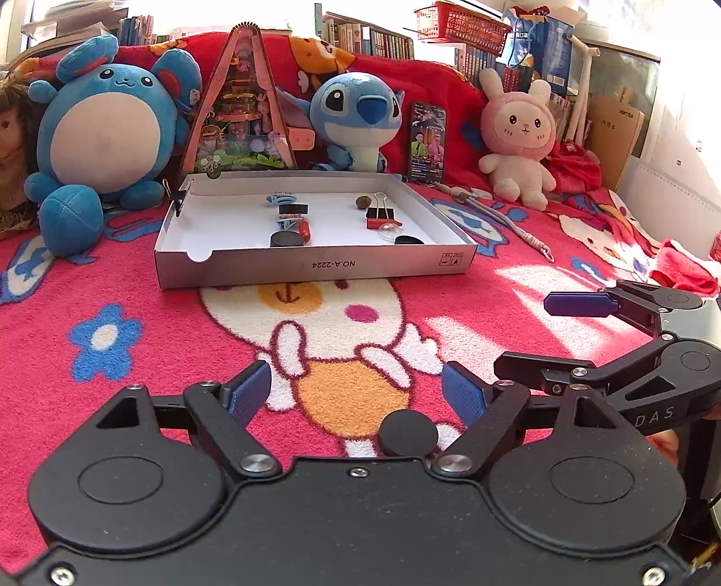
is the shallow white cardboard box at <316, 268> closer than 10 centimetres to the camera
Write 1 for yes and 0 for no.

0

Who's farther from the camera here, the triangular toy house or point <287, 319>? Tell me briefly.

The triangular toy house, by depth.

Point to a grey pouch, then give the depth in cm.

I don't see a grey pouch.

